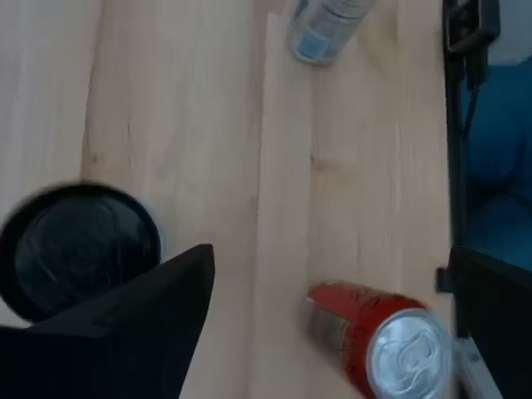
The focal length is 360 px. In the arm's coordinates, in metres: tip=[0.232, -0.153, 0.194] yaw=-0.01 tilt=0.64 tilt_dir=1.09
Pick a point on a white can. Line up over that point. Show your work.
White can: at (328, 20)
Where the gripper would land: (242, 275)
Gap right in the image ≈ 0.046 m
Gap up in the image ≈ 0.192 m
Image right, in the arm's axes = (cos(yaw), sin(yaw)) = (cos(-0.01), sin(-0.01)) = (1.000, -0.010)
Image up, in the arm's axes = (-sin(yaw), cos(yaw)) = (0.010, 1.000)
Move = gap right * image right + gap up * image up = 0.046 * (1.000, -0.010) + 0.192 * (0.010, 1.000) = (0.048, 0.192) m
New position = tip + move = (0.232, -0.153) + (0.048, 0.192) = (0.280, 0.039) m
Length of the move = sqrt(0.048^2 + 0.192^2) = 0.198 m
Lined up already (within 0.02 m)? 0.198 >= 0.02, so no
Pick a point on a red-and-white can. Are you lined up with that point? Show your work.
Red-and-white can: at (379, 333)
Where the gripper would land: (242, 275)
Gap right in the image ≈ 0.058 m
Gap up in the image ≈ -0.032 m
Image right, in the arm's axes = (cos(yaw), sin(yaw)) = (cos(-0.01), sin(-0.01)) = (1.000, -0.010)
Image up, in the arm's axes = (-sin(yaw), cos(yaw)) = (0.010, 1.000)
Move = gap right * image right + gap up * image up = 0.058 * (1.000, -0.010) + (-0.032) * (0.010, 1.000) = (0.058, -0.033) m
New position = tip + move = (0.232, -0.153) + (0.058, -0.033) = (0.290, -0.186) m
Length of the move = sqrt(0.058^2 + (-0.033)^2) = 0.067 m
Lined up (within 0.02 m)? 0.067 >= 0.02, so no
